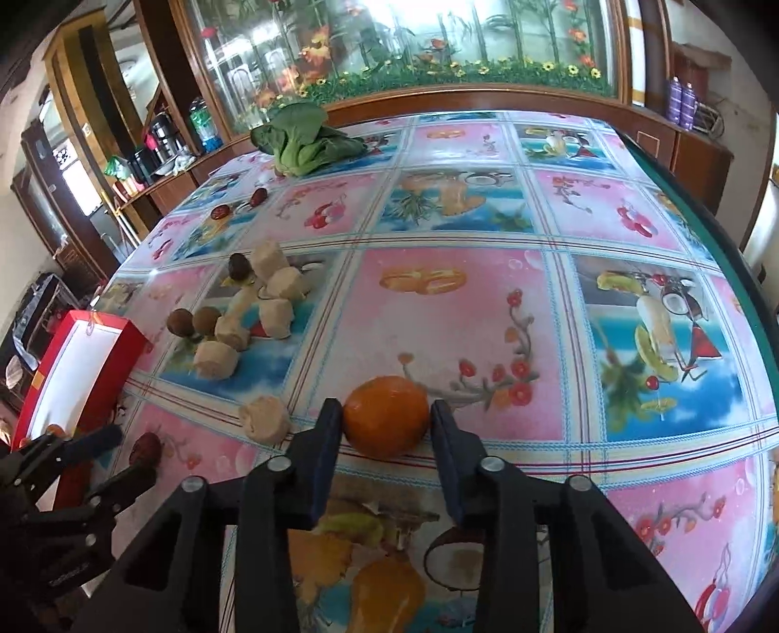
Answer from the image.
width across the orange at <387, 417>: 3 centimeters.
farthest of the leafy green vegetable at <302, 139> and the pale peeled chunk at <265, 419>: The leafy green vegetable.
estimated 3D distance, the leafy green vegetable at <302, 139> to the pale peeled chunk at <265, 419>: 35 centimeters.
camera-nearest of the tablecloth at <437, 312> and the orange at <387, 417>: The orange.
